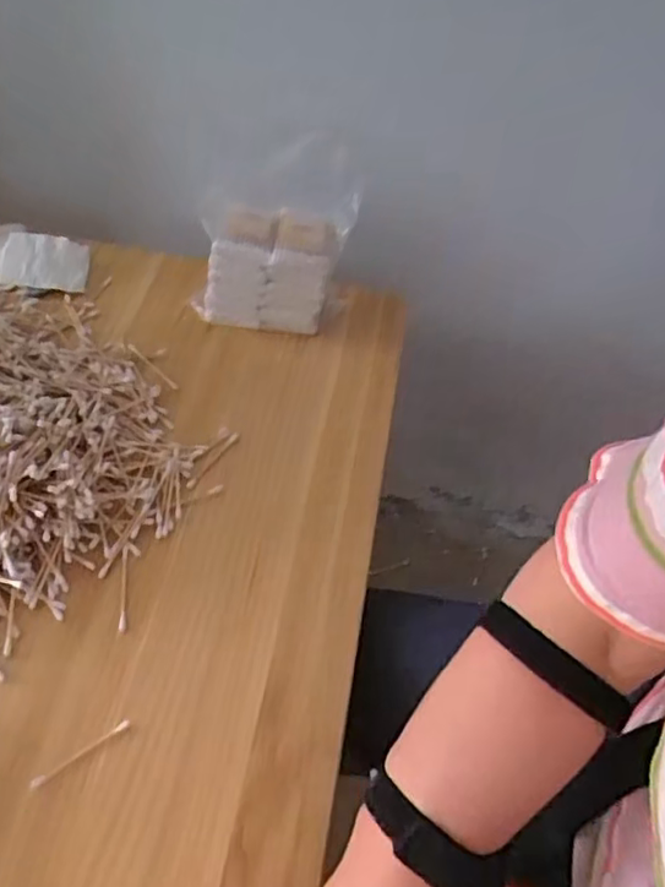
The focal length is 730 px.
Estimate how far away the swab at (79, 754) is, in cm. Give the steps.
Edge pixels: (29, 789), (131, 721)
True size ~ 7.6 cm
Size in the image = sqrt((131 - 29)**2 + (789 - 721)**2) = 123 px
Distance = focal length * true size / size in the image = 730 * 7.6 / 123 = 45.1 cm
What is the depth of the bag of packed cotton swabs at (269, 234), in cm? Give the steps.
Edge pixels: (305, 135), (305, 335)
True size ~ 16.6 cm
Size in the image = 335 - 135 = 200 px
Distance = focal length * true size / size in the image = 730 * 16.6 / 200 = 60.6 cm
